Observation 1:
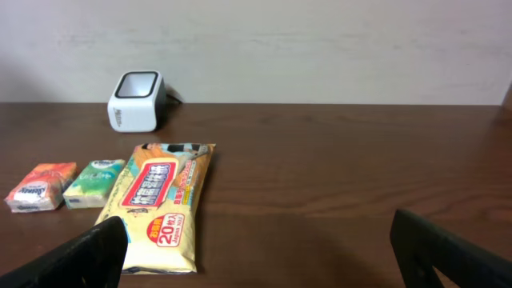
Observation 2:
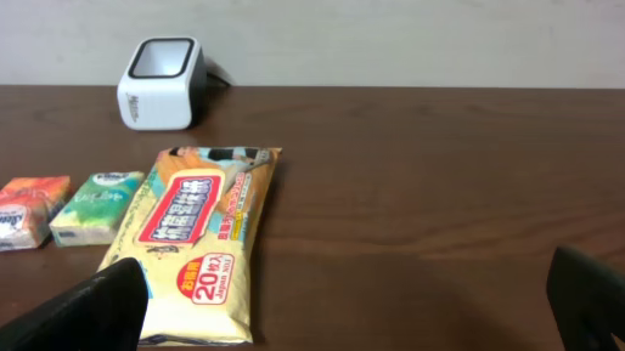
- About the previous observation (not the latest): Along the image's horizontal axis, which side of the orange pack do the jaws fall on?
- right
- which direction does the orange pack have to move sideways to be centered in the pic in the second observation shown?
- right
